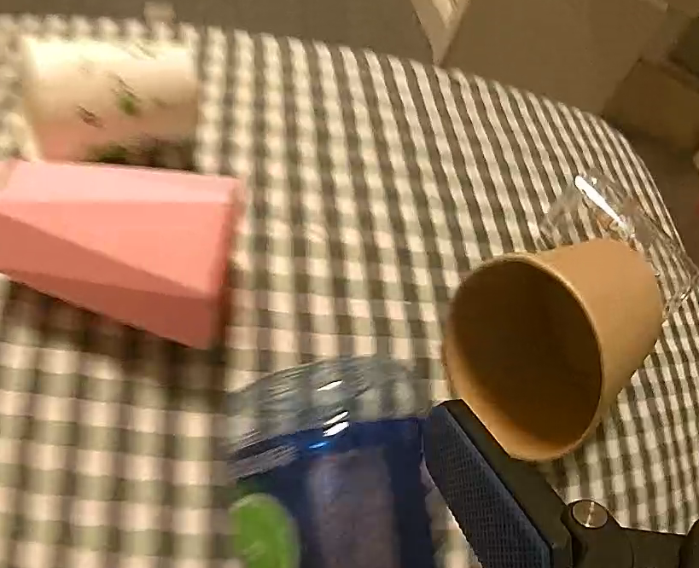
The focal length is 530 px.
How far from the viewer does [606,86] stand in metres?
1.399

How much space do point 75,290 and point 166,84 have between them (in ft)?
0.350

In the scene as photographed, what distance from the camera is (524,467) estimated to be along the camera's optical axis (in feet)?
0.298

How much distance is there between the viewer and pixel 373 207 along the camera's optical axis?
284 millimetres

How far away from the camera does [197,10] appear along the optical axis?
1.183 metres

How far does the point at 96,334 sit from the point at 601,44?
4.957 feet

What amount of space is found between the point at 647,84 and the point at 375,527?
68.82 inches

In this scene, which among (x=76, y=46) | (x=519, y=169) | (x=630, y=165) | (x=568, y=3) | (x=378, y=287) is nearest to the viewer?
(x=76, y=46)

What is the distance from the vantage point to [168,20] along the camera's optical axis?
3.702 feet

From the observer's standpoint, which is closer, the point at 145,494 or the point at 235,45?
the point at 145,494

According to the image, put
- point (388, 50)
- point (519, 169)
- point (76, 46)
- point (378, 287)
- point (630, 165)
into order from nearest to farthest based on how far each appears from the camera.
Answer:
point (76, 46), point (378, 287), point (519, 169), point (630, 165), point (388, 50)

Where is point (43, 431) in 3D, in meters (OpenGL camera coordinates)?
(-0.113, -0.059, -0.169)

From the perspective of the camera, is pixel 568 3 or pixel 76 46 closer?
pixel 76 46

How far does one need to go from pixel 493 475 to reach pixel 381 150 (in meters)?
0.247

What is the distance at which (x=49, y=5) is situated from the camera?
1.040 metres

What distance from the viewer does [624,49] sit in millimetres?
1272

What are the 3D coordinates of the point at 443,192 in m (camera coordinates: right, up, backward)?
(0.058, 0.053, -0.309)

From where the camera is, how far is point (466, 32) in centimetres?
122.0

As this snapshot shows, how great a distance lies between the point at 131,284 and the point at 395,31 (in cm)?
144.6

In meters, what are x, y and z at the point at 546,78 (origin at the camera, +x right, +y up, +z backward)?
(0.600, 0.563, -1.365)

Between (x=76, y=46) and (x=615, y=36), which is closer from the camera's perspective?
(x=76, y=46)

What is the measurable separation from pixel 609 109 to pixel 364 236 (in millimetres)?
1592

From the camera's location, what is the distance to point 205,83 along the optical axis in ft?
0.960
